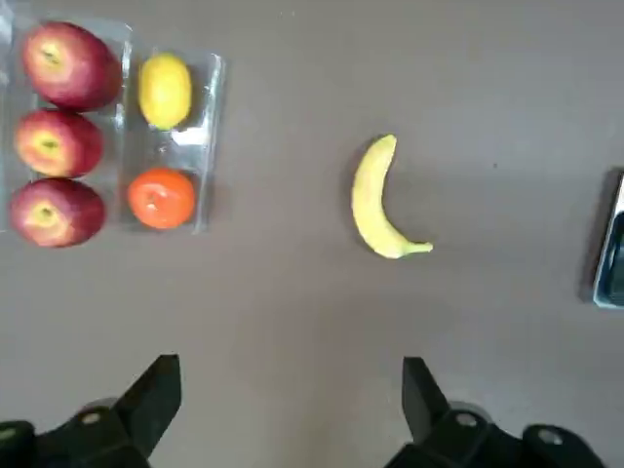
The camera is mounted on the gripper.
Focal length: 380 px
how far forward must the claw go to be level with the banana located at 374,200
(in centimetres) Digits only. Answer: 34.6
